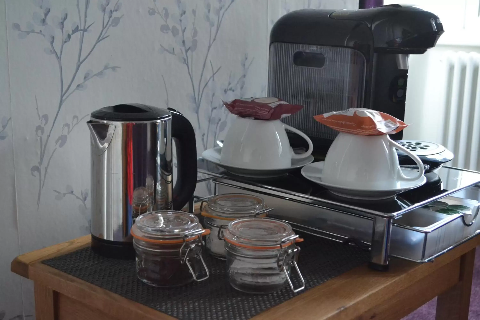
The estimate for the length of the black kettle lid at (130, 113) is 3.9 inches.
From the image, the width of the glass jar with clip lid at (262, 255) is estimated at 3.7 inches.
Measured across, the stainless steel electric kettle at (136, 170) comes to 5.2 inches.
The camera sees the black kettle lid at (130, 113) at a depth of 39.2 inches.
The true length of the white ceramic cup at (366, 163), not its pixel size, is 4.8 inches.
